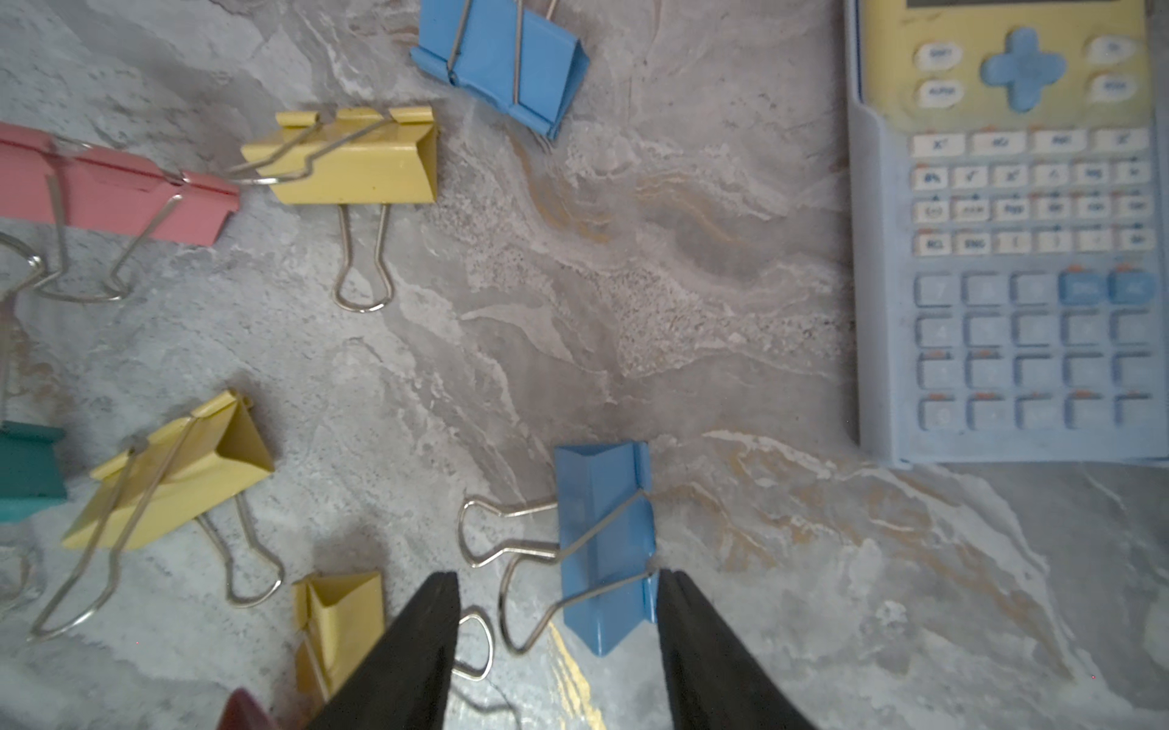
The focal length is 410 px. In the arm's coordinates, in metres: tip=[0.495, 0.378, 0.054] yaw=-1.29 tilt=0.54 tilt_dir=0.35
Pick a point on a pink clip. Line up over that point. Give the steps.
Pink clip: pixel (115, 188)
Where the gripper would land: (567, 550)
Offset right in the image ~ -0.119 m
Offset up in the image ~ 0.094 m
Image right, in the arm's axes = (cos(yaw), sin(yaw)) = (cos(-1.29), sin(-1.29)) = (0.277, -0.961)
Image up, in the arm's axes = (-sin(yaw), cos(yaw)) = (0.961, 0.277)
Move = offset right * image right + offset up * image up = -0.119 * (0.277, -0.961) + 0.094 * (0.961, 0.277) = (0.057, 0.140) m
New position = tip + move = (0.495, 0.378) + (0.057, 0.140) = (0.552, 0.518) m
Distance to move = sqrt(0.057**2 + 0.140**2) = 0.151 m
Lined up before the move (within 0.02 m)? 0.151 >= 0.02, so no
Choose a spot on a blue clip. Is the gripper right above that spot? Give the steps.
Blue clip: pixel (530, 79)
Where the gripper would land: (567, 550)
Offset right in the image ~ -0.011 m
Offset up in the image ~ 0.132 m
Image right, in the arm's axes = (cos(yaw), sin(yaw)) = (cos(-1.29), sin(-1.29)) = (0.277, -0.961)
Image up, in the arm's axes = (-sin(yaw), cos(yaw)) = (0.961, 0.277)
Move = offset right * image right + offset up * image up = -0.011 * (0.277, -0.961) + 0.132 * (0.961, 0.277) = (0.124, 0.047) m
New position = tip + move = (0.495, 0.378) + (0.124, 0.047) = (0.619, 0.425) m
Distance to move = sqrt(0.124**2 + 0.047**2) = 0.133 m
Lined up (within 0.02 m)? 0.133 >= 0.02, so no
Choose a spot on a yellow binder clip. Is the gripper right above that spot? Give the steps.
Yellow binder clip: pixel (359, 160)
Where the gripper would land: (567, 550)
Offset right in the image ~ -0.062 m
Offset up in the image ~ 0.109 m
Image right, in the arm's axes = (cos(yaw), sin(yaw)) = (cos(-1.29), sin(-1.29)) = (0.277, -0.961)
Image up, in the arm's axes = (-sin(yaw), cos(yaw)) = (0.961, 0.277)
Move = offset right * image right + offset up * image up = -0.062 * (0.277, -0.961) + 0.109 * (0.961, 0.277) = (0.088, 0.090) m
New position = tip + move = (0.495, 0.378) + (0.088, 0.090) = (0.583, 0.468) m
Distance to move = sqrt(0.088**2 + 0.090**2) = 0.126 m
Lined up (within 0.02 m)? 0.126 >= 0.02, so no
